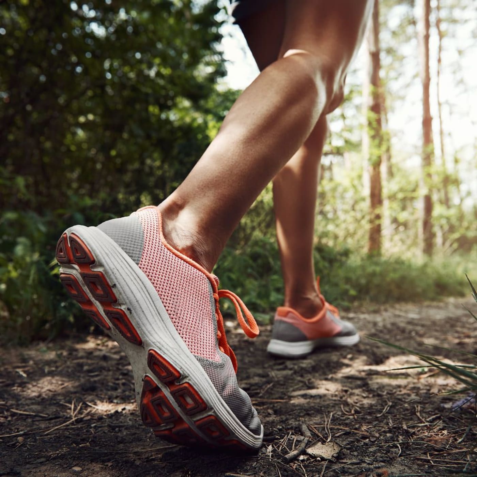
Question: What's the actual width across the gray and orange sneaker located at (163, 328) in centimeters?
Answer: ~10.7 cm

Question: Please, the length of the white midsole located at (153, 330) in centimeters?
Answer: ~25.3 cm

Question: how long is the gray and orange sneaker located at (163, 328) actually, not in the image
Use centimeters.
Answer: ~24.2 cm

Question: What is the distance between the camera and the gray and orange sneaker located at (163, 328) in centimeters?
Answer: ~60.8 cm

Question: How far does the white midsole located at (153, 330) lie from the point of view of this shot in centimeters?
Answer: ~60.3 cm

Question: Distance between the white midsole located at (153, 330) and the gray and orange sneaker located at (163, 328) please
Use centimeters.
Answer: ~1.0 cm

